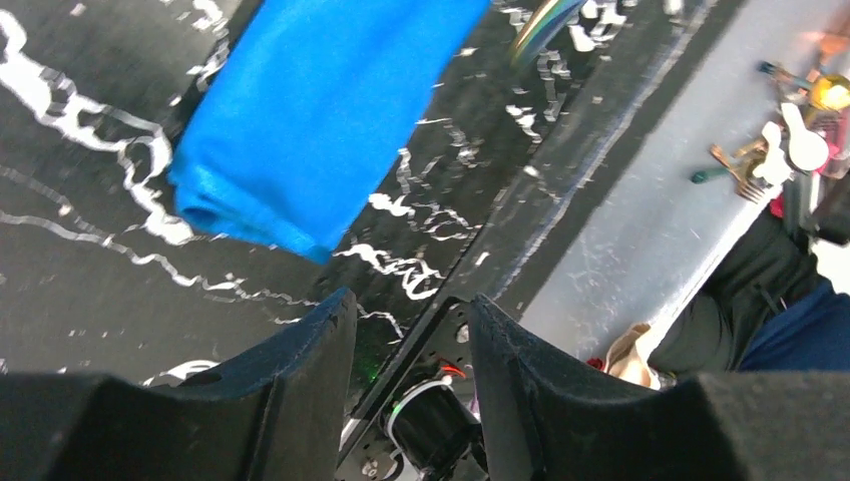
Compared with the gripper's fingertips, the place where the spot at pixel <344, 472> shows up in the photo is lower.
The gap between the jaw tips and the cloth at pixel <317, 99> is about 9.6 centimetres.
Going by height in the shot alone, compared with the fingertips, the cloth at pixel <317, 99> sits higher.
